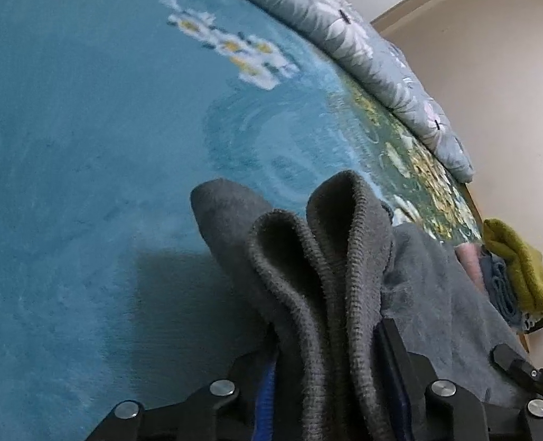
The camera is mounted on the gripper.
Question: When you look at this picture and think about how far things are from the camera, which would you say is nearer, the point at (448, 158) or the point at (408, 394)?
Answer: The point at (408, 394)

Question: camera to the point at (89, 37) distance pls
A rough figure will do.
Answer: Roughly 22 centimeters

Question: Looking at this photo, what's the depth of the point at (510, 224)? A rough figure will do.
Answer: Roughly 187 centimeters

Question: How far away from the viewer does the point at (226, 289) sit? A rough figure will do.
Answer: Roughly 21 centimeters

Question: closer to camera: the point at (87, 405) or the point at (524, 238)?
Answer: The point at (87, 405)

